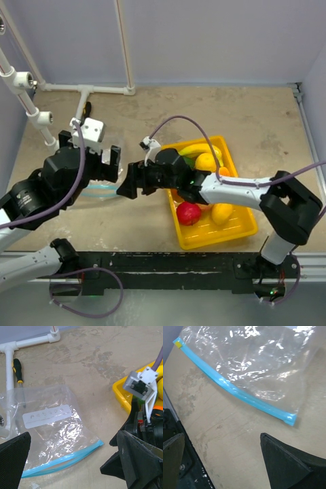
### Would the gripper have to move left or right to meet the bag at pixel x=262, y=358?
Right.

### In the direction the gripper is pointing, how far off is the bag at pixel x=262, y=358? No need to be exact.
7 in.

